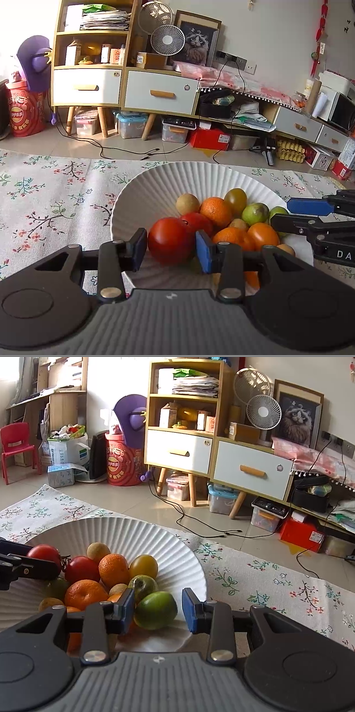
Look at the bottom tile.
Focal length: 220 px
[request] the oval green fruit near (156, 610) vs pixel (292, 556), which is further away
[reply] Looks like pixel (292, 556).
[request] Give me the direct distance from the cabinet near (189, 442) to the oval green fruit near (156, 610).
[reply] Somewhere around 100.6cm.
[request] I'd like the distance from the camera to pixel (100, 379).
[reply] Looks like 129.2cm.
[request] Tell me which of the cabinet near (189, 442) and pixel (263, 449) is more distant from the lens.
[reply] I'd go with the cabinet near (189, 442).
